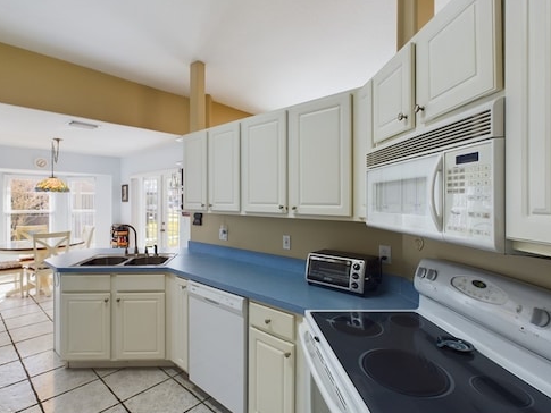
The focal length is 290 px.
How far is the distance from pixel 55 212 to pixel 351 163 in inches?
244

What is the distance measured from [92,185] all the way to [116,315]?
4.70m

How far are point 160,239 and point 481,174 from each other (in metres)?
5.24

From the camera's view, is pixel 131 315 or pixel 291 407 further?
pixel 131 315

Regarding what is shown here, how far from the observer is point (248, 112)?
463 centimetres

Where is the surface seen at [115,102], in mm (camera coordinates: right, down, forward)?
(-1823, -1181, 3058)

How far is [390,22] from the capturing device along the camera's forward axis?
2.26 meters

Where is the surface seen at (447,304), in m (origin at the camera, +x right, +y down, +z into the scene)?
(0.73, 0.42, 1.40)

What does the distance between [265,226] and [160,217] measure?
3327 millimetres

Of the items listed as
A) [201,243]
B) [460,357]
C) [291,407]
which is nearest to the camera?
[460,357]

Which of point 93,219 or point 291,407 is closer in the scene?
point 291,407

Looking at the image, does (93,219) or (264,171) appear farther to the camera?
(93,219)

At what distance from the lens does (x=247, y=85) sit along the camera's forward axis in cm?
350

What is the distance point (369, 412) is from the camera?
0.88m

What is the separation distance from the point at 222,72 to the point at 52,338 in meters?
3.34

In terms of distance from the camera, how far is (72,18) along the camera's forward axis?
1.98 m

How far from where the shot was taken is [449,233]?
1.01 metres

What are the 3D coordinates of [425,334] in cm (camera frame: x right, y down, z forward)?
(64, 55, 140)

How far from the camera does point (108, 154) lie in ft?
18.7

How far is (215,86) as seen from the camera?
348 centimetres

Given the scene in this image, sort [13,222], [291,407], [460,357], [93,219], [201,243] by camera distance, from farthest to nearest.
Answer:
[93,219]
[13,222]
[201,243]
[291,407]
[460,357]

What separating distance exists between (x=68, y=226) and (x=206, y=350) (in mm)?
5253

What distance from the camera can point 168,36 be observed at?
7.58ft
